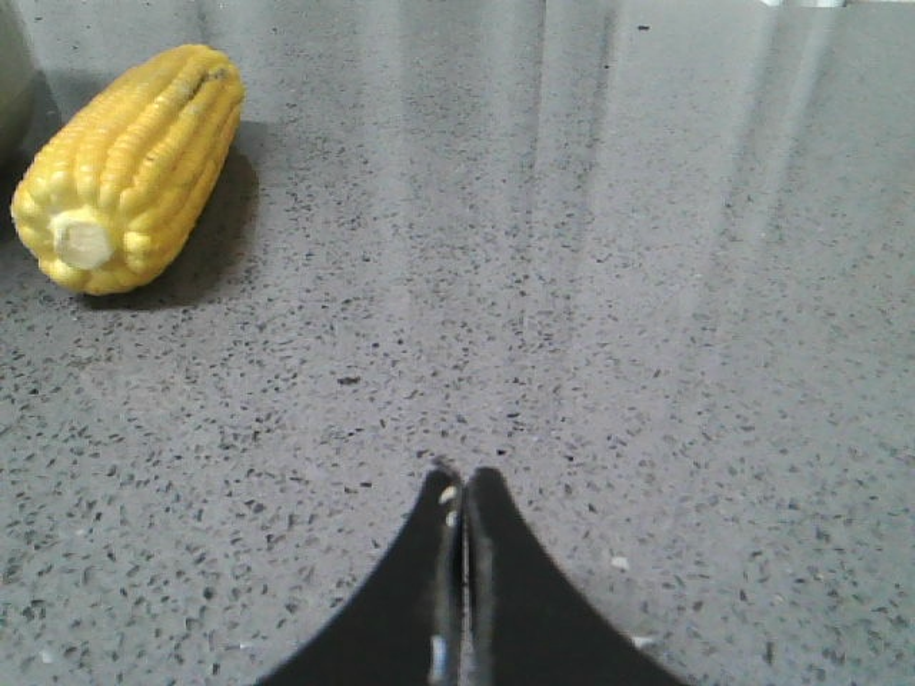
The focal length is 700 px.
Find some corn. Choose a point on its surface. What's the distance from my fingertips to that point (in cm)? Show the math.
Where the fingertips would meet: pixel (467, 518), depth ≈ 11.7 cm
Corn: pixel (130, 163), depth ≈ 20.6 cm
Ahead = object depth - fingertip depth = 20.6 - 11.7 = 8.9 cm
Right of the fingertips ≈ -9.8 cm
Down from the fingertips ≈ -8.0 cm
Straight-line distance = sqrt(ahead^2 + right^2 + down^2) = sqrt(8.9^2 + (-9.8)^2 + (-8.0)^2) = 15.5 cm
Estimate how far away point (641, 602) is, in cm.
14.7
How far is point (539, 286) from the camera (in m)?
0.241
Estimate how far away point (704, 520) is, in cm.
16.4
